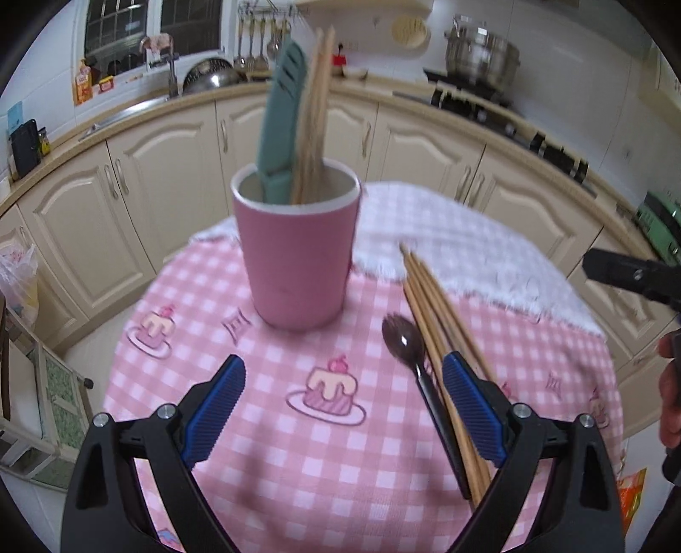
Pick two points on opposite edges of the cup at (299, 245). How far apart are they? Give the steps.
Physical span ≈ 7.0 cm
Opposite edges: (242, 250), (352, 241)
Apparent span = √((352 - 242)² + (250 - 241)²) = 110 px
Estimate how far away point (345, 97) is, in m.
0.831
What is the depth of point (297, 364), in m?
0.186
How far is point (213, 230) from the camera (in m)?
0.271
